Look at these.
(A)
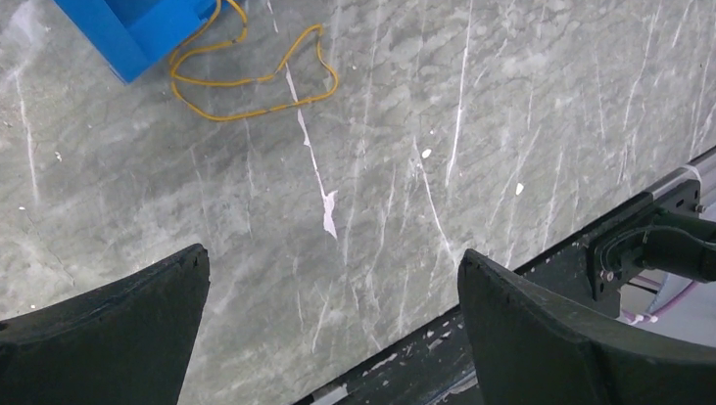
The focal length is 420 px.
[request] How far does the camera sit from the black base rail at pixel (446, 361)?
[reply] ~36.0 centimeters
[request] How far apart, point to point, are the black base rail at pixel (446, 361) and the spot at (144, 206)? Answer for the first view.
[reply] ~26.9 centimeters
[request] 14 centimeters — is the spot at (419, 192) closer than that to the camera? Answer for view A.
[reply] no
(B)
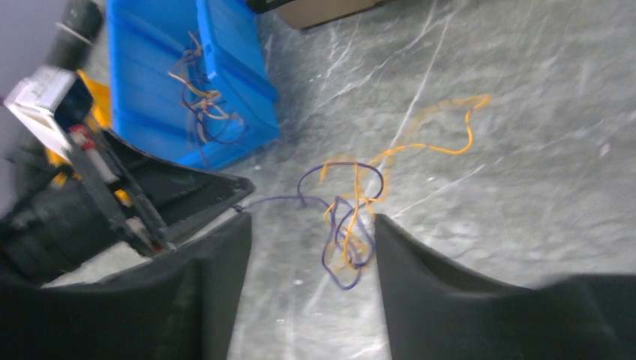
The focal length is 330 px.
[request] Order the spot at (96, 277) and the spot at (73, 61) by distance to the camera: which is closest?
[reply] the spot at (96, 277)
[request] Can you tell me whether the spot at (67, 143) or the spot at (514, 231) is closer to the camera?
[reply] the spot at (67, 143)
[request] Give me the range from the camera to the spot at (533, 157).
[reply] ~26.5 centimeters
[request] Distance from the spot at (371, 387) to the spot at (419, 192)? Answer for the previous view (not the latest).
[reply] ~15.6 centimeters
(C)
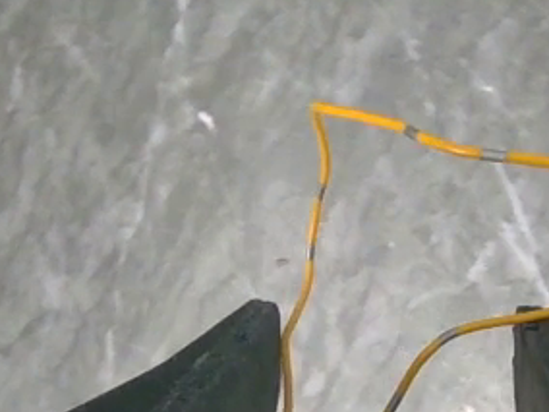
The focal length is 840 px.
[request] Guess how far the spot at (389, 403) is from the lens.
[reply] ~25.8 centimeters
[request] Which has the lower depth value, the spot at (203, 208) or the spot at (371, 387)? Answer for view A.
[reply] the spot at (203, 208)
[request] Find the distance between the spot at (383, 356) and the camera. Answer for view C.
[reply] ~25.9 centimeters
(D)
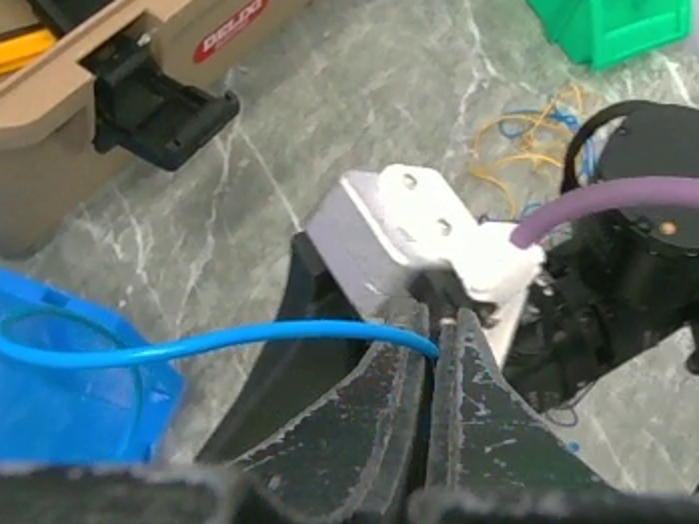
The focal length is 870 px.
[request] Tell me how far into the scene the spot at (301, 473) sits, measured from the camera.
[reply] ~8.0 centimeters
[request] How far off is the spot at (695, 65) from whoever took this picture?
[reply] ~76.5 centimeters
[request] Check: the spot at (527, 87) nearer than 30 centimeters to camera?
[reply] no
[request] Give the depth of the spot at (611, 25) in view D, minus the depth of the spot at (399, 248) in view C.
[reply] 50.7 centimeters
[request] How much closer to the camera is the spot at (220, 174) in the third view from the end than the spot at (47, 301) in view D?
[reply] 17.5 centimeters
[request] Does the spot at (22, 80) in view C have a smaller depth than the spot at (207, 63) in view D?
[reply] yes
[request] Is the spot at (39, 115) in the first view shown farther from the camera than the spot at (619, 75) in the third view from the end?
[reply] no
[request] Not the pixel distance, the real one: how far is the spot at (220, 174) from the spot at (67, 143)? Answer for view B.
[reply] ~10.6 centimeters
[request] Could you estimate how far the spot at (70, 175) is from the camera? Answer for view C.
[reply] ~32.1 centimeters
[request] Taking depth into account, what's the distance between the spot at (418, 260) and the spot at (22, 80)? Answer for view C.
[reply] ~16.9 centimeters
